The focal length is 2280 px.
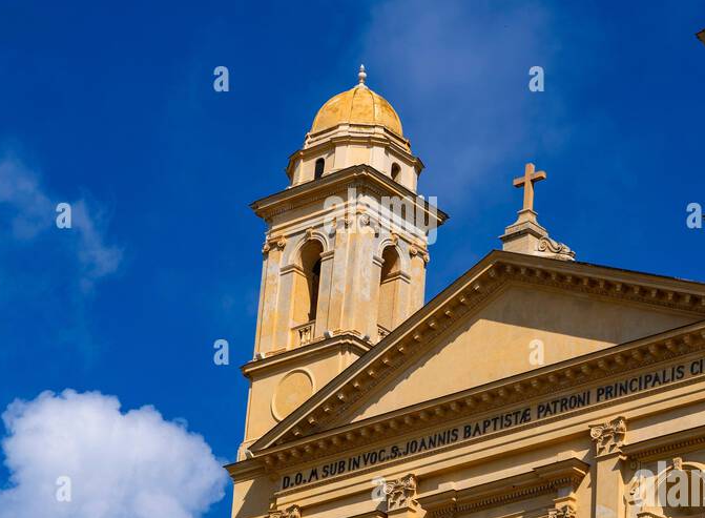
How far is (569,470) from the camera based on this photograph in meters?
43.8

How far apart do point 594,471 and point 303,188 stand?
1271 centimetres

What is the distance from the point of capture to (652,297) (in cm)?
4365

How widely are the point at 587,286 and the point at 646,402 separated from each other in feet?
9.19

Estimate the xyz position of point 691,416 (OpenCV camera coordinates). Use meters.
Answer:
(6.35, 2.95, 42.54)

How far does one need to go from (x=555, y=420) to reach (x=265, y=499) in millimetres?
7979

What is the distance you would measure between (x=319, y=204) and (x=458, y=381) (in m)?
8.05

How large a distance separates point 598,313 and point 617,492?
384cm

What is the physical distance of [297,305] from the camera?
53.1 meters

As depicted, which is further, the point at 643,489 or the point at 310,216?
the point at 310,216

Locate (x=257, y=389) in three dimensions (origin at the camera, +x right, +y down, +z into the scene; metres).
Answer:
(-2.16, 2.98, 52.08)

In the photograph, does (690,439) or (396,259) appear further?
(396,259)

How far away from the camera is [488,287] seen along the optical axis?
154 ft

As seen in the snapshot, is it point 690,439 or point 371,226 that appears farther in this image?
point 371,226

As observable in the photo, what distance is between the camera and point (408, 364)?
157ft

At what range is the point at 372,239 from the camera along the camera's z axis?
52250 millimetres

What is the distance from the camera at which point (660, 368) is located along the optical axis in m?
43.3

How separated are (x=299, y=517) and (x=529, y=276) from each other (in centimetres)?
739

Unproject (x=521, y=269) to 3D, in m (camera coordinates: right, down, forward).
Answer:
(3.43, 0.21, 46.12)

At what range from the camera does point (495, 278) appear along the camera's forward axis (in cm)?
4669

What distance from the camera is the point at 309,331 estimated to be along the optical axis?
2064 inches
